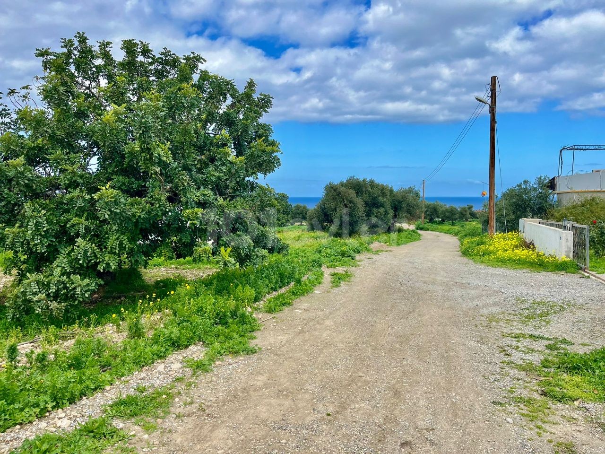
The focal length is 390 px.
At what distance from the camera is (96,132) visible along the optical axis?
25.3 feet

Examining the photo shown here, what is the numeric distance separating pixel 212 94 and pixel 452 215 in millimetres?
69245

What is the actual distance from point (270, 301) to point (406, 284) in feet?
15.9

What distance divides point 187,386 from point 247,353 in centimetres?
136

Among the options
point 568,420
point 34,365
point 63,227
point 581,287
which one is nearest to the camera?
point 568,420

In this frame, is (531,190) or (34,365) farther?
(531,190)

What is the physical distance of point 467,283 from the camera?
12398 millimetres

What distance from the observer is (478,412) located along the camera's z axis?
4.58m

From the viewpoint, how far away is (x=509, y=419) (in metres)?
4.40

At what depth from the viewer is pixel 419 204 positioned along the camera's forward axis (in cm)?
4094

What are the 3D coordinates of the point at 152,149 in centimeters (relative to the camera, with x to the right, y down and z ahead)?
(-292, -150, 762)

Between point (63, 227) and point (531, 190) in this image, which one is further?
point (531, 190)

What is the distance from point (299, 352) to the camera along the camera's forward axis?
6.54m

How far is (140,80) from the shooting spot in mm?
9875

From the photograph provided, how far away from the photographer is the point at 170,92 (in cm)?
896

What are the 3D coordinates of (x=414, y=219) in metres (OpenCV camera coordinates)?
(12.33, -0.86, 43.00)

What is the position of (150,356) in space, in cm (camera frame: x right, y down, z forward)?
(-230, 195, 591)

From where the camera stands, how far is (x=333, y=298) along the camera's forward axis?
10336mm

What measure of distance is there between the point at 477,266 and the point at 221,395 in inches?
535

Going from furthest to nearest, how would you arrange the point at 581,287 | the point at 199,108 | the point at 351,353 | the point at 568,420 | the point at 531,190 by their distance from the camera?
the point at 531,190, the point at 581,287, the point at 199,108, the point at 351,353, the point at 568,420

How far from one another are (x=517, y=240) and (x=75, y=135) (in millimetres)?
20099

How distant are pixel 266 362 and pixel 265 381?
0.66m

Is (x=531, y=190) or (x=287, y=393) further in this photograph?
(x=531, y=190)
